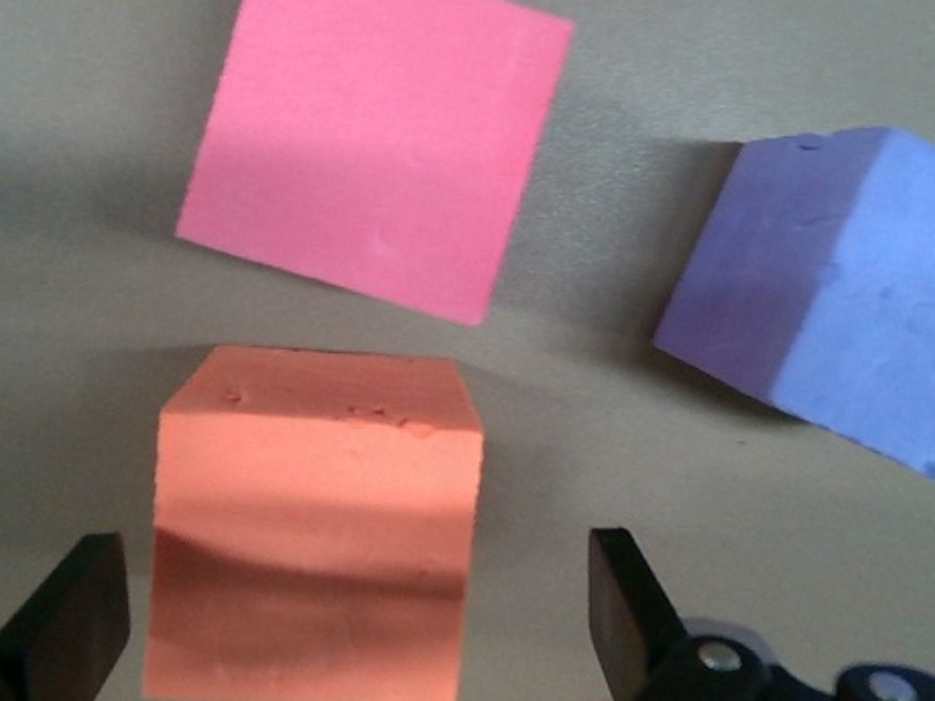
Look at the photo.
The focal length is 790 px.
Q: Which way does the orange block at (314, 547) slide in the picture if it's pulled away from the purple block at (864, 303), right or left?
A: left
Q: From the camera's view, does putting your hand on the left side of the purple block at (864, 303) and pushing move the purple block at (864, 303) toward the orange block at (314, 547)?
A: no
